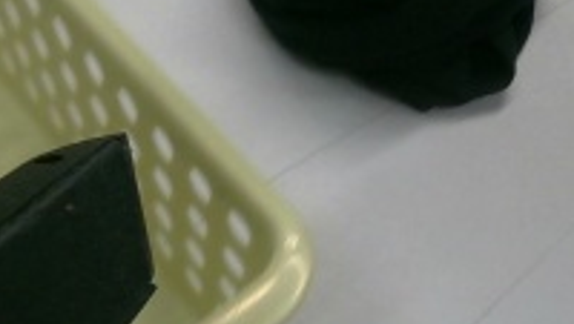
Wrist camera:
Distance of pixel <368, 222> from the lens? 23.0 cm
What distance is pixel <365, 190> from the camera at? 23.9 cm
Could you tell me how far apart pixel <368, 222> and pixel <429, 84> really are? 7.0 cm
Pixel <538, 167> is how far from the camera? 25.7 cm
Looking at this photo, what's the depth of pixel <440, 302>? 21.2 cm
